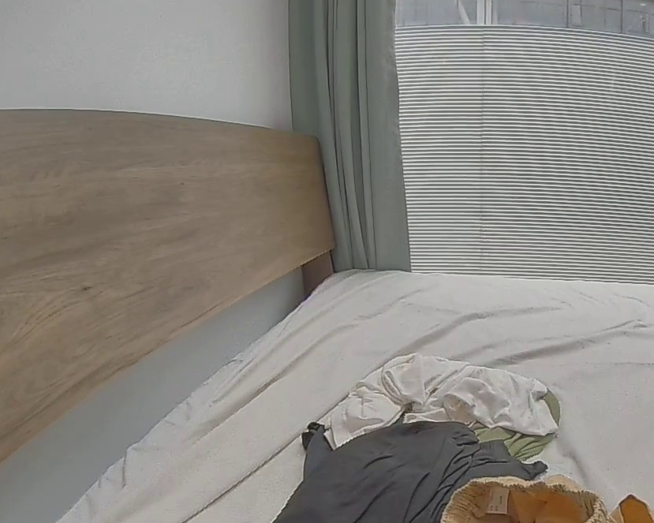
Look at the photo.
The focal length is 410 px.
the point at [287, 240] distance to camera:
1.21 metres
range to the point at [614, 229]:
1.24 metres
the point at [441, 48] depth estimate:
1.39 metres
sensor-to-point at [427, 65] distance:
1.41 metres
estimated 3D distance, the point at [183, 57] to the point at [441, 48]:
0.90 metres
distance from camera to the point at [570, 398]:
0.54 metres
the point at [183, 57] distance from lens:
0.92 metres
